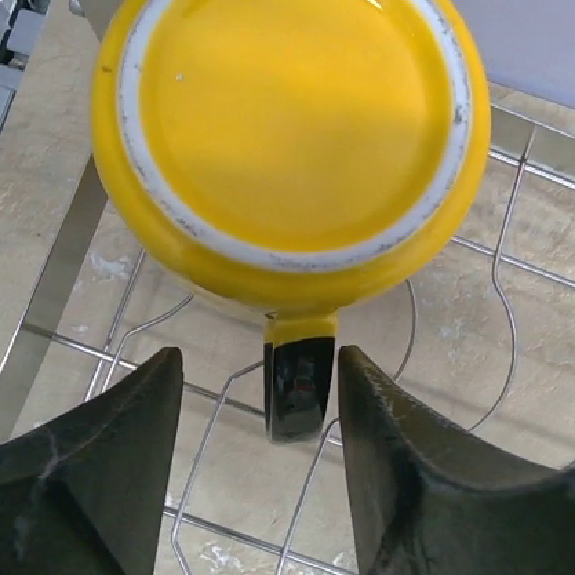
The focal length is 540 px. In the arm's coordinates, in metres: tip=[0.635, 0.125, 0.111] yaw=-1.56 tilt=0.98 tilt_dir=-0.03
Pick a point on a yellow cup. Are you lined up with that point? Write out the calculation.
Yellow cup: pixel (293, 111)
Spot straight below the gripper: (259, 358)
Error right in the image ≈ 0.006 m
Error up in the image ≈ 0.050 m
Image right, in the arm's axes = (cos(yaw), sin(yaw)) = (cos(-1.56), sin(-1.56)) = (0.011, -1.000)
Image up, in the arm's axes = (-sin(yaw), cos(yaw)) = (1.000, 0.011)
Move = error right × image right + error up × image up = 0.006 × (0.011, -1.000) + 0.050 × (1.000, 0.011) = (0.050, -0.005) m
Target = tip + move = (0.635, 0.125) + (0.050, -0.005) = (0.685, 0.120) m
Length of the move = √(0.050² + (-0.005)²) = 0.050 m
Lined up (within 0.02 m)? 0.050 ≥ 0.02, so no
